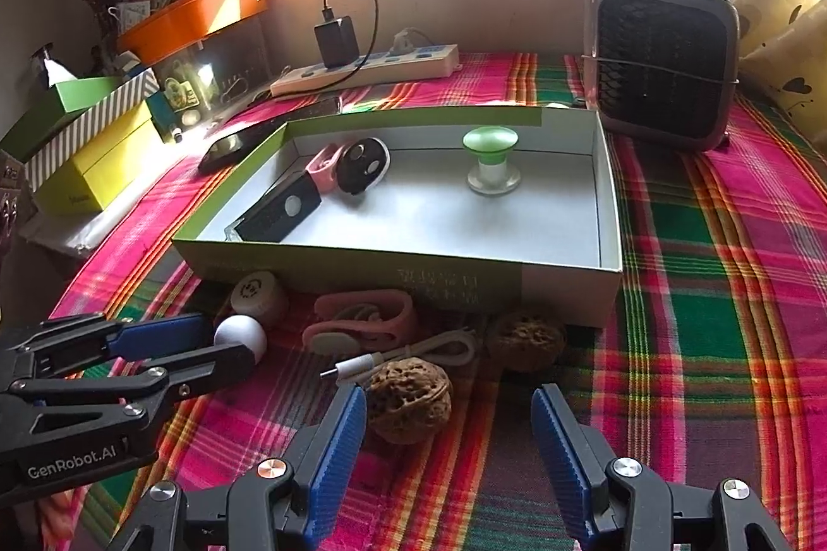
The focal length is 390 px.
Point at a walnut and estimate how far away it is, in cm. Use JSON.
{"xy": [407, 391], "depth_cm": 12.2}
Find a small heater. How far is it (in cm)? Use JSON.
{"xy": [660, 35], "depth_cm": 18.7}
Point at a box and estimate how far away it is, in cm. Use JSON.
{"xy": [544, 243], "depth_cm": 19.1}
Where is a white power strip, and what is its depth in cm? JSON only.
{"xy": [435, 60], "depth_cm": 38.4}
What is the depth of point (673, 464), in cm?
11.3
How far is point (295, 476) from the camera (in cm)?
7.4
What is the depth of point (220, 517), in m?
0.06
